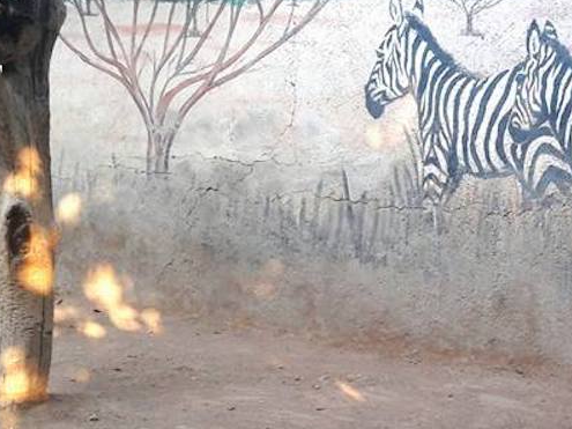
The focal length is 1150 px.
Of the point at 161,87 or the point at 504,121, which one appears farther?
the point at 161,87

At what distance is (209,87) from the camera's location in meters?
7.87

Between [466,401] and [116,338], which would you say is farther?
[116,338]

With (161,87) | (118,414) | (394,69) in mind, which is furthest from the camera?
(161,87)

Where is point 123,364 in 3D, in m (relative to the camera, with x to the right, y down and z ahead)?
(-0.95, 0.88, 6.87)

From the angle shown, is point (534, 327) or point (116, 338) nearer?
point (534, 327)

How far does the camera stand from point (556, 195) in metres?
6.29

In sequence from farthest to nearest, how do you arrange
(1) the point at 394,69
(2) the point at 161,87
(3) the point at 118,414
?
(2) the point at 161,87 > (1) the point at 394,69 > (3) the point at 118,414

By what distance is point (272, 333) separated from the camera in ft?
24.5

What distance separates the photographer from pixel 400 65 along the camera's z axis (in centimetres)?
689

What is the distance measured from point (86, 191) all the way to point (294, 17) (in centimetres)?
218

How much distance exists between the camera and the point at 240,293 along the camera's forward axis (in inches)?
302

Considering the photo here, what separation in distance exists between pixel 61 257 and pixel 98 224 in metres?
0.42

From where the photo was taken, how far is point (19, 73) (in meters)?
5.66

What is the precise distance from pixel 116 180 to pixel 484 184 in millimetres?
2972

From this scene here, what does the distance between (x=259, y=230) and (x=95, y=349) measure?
1.28m

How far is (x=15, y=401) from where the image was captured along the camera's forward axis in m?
5.80

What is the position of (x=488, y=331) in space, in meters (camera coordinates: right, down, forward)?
(1.17, 0.67, 6.58)

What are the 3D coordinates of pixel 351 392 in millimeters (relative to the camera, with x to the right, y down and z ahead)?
(354, 954, 6160)

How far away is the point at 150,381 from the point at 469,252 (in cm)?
195

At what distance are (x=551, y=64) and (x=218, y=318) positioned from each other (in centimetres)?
287

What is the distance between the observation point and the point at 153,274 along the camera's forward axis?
815cm

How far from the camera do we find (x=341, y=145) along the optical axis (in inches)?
283
